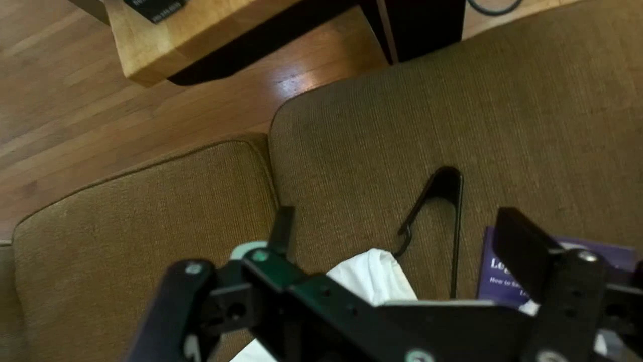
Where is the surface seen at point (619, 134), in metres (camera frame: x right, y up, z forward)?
(0.349, 0.056, 0.436)

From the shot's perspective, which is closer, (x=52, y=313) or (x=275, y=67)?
(x=52, y=313)

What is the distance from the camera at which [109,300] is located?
627mm

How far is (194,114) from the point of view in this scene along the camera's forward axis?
1.22 metres

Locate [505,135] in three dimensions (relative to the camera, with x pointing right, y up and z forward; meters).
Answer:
(0.231, 0.060, 0.471)

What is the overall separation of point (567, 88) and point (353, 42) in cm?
71.5

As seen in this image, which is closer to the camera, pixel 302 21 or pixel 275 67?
pixel 302 21

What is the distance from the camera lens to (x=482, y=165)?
0.47 metres

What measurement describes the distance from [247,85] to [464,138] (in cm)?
84.4

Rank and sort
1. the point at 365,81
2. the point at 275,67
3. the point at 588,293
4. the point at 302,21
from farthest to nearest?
the point at 275,67
the point at 365,81
the point at 302,21
the point at 588,293

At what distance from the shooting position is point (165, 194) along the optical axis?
61.4cm

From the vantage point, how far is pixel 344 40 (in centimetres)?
108.3

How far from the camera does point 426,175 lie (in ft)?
1.62

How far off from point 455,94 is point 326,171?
0.20 m

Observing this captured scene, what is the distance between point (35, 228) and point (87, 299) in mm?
185

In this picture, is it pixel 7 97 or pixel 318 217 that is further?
pixel 7 97

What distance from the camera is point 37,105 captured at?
4.775 feet

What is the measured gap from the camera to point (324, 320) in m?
0.08

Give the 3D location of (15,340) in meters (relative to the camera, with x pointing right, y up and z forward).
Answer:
(-0.556, -0.285, 0.665)

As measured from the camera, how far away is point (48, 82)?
144.9 cm

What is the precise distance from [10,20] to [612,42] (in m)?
2.05

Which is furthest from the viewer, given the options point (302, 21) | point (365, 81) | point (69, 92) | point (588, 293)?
point (69, 92)

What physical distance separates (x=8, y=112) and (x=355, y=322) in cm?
194.9
